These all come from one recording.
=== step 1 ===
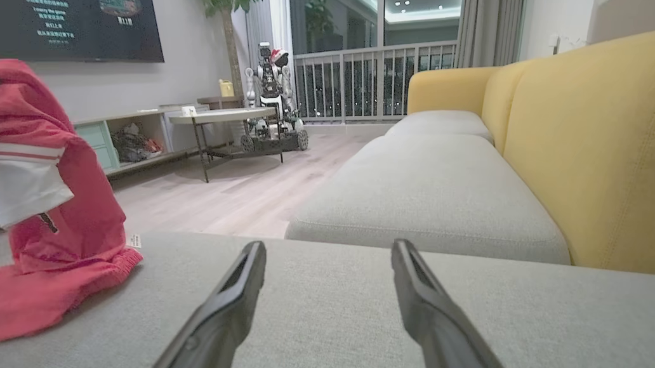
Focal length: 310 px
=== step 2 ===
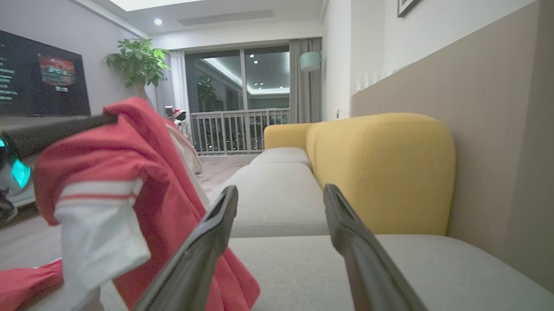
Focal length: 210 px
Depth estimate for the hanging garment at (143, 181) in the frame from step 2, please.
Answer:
0.166 meters.
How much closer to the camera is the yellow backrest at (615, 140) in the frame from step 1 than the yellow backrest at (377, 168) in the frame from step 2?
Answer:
0.133 meters.
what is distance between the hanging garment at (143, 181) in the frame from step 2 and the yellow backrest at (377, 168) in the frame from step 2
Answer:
0.609 meters.
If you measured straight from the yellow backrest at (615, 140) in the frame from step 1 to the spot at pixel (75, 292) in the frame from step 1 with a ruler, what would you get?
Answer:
0.776 meters.
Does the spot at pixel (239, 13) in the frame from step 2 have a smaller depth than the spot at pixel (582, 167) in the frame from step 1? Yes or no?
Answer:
No.
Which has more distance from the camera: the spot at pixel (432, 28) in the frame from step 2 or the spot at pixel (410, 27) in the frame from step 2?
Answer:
The spot at pixel (410, 27) in the frame from step 2.
